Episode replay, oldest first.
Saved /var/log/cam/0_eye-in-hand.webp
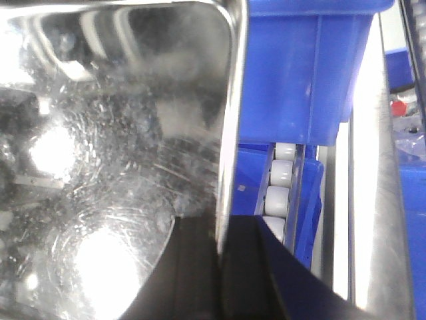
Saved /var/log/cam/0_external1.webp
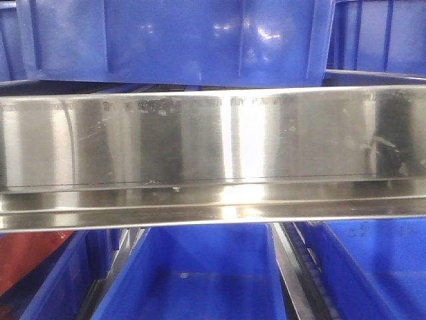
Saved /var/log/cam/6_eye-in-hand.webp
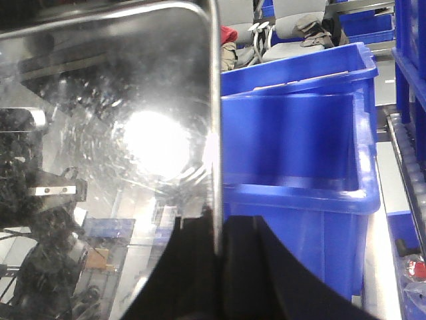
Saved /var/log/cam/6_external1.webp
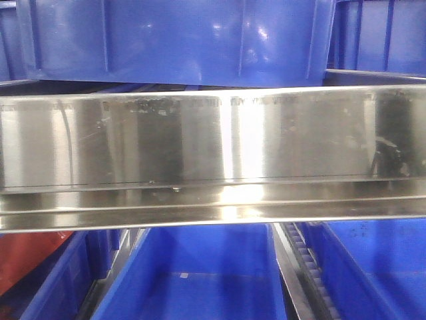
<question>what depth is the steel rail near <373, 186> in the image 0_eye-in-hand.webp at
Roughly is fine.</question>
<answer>12 in</answer>
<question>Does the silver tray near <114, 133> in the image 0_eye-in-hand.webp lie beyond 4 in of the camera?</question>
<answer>yes</answer>
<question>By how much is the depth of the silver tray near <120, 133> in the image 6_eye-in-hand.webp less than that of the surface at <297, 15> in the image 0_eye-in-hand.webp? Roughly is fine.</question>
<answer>3 in</answer>
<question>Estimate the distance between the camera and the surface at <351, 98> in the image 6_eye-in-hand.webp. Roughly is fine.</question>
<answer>22 in</answer>
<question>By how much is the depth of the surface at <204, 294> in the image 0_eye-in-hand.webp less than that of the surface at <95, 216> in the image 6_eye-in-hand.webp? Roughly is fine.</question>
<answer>4 in</answer>
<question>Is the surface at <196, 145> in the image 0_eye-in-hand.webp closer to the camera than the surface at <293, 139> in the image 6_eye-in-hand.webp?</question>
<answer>yes</answer>
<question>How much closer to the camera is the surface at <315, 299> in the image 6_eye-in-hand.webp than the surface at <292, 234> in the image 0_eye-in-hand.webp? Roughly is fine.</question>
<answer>11 in</answer>
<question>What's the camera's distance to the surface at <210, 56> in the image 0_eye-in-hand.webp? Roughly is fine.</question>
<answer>7 in</answer>
